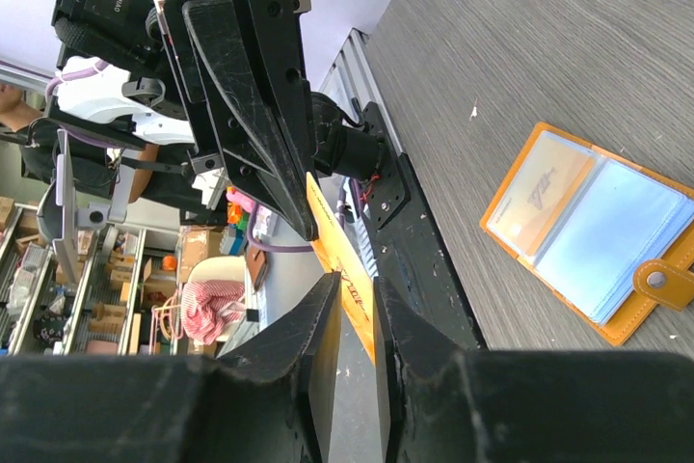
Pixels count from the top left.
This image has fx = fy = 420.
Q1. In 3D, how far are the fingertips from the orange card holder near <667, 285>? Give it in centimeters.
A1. 17.8 cm

